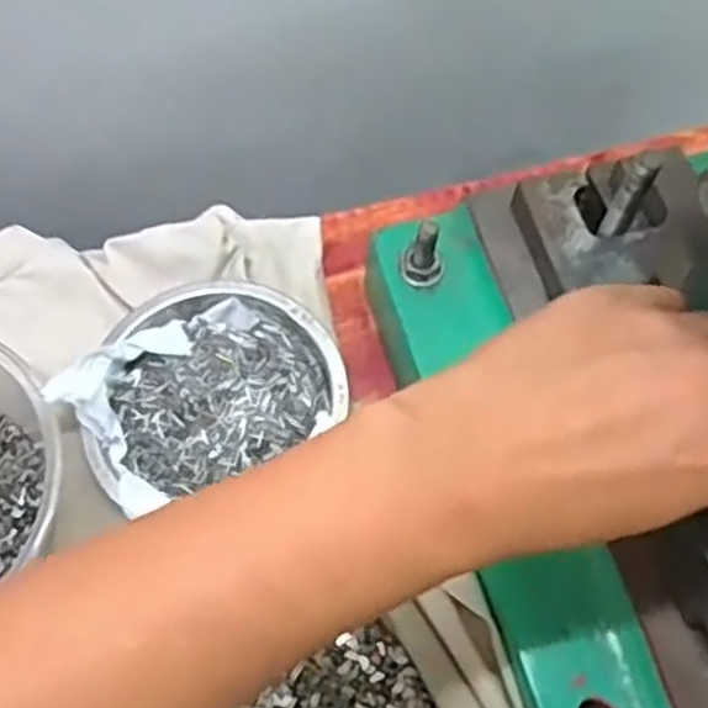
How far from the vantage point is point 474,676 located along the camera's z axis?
0.375 meters

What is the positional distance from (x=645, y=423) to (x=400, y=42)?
0.371 m

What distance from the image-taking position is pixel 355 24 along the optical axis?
525 millimetres

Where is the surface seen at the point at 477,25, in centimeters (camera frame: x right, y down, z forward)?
(7.4, -19.9, 54.6)

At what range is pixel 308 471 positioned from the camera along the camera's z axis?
239 mm

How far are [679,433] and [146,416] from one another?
0.271 meters

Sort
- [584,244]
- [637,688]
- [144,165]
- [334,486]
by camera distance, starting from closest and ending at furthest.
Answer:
[334,486], [637,688], [584,244], [144,165]

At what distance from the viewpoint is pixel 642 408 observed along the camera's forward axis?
0.246 meters

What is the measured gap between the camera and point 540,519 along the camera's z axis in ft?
0.806

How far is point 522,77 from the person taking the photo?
0.585 meters

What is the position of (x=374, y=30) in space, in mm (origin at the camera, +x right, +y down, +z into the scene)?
(12, -193, 534)

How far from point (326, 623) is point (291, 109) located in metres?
0.407

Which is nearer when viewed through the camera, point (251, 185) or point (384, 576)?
point (384, 576)

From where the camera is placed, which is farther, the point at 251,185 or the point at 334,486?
the point at 251,185

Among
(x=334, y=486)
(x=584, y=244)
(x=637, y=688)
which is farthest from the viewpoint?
(x=584, y=244)

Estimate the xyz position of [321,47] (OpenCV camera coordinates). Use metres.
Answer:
(-0.020, -0.183, 0.534)

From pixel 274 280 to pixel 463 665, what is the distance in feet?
0.693

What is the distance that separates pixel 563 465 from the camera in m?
0.243

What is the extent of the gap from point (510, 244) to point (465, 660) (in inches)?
7.36

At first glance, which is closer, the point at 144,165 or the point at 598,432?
the point at 598,432

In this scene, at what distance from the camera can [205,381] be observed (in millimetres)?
449

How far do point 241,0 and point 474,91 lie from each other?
183 millimetres

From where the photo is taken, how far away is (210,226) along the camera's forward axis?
474mm
